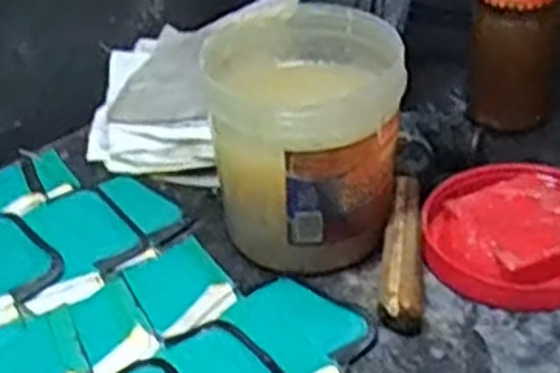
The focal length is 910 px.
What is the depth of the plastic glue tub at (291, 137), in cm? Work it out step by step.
Endpoints: (306, 2), (306, 273)
Physical size ≈ 17.1 cm
Apparent size = 273 - 2 = 271 px
Distance from the camera = focal length × physical size / apparent size = 910 × 17.1 / 271 = 57.4 cm
